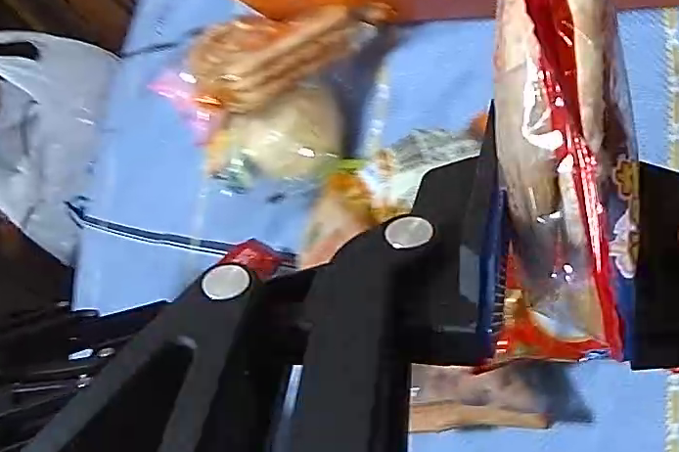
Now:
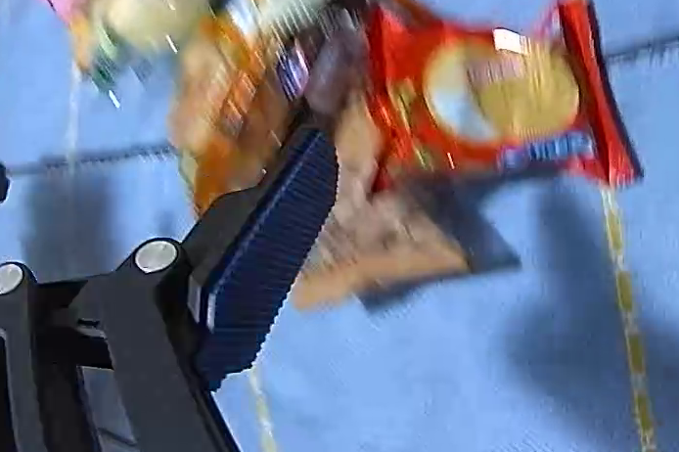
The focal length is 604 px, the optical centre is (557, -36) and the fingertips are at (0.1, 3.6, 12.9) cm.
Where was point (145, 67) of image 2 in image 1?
[277, 195]
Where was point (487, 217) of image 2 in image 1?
[570, 377]
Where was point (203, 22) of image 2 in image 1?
[333, 171]
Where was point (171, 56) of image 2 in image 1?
[303, 189]
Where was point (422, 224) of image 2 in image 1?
[512, 387]
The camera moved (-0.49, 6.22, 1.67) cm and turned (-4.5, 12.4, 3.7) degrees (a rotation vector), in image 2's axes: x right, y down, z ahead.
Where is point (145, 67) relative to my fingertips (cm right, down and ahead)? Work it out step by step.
In image 1: (277, 195)
Lens distortion: too large to triangulate
Depth by eye ≈ 23.1 cm
Right of the camera ≈ -19.3 cm
Down from the camera ≈ 4.8 cm
From the fingertips = (right, down, depth) − fingertips = (-19.3, 4.8, 23.1) − (0.1, 3.6, 12.9) = (-19.4, 1.2, 10.2) cm
Between the fingers? no
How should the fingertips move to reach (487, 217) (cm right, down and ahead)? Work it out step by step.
In image 1: (570, 377)
Lens distortion: too large to triangulate
Depth by eye ≈ 18.5 cm
Right of the camera ≈ -2.3 cm
Down from the camera ≈ 8.3 cm
From the fingertips = (right, down, depth) − fingertips = (-2.3, 8.3, 18.5) − (0.1, 3.6, 12.9) = (-2.4, 4.7, 5.6) cm
Between the fingers? no
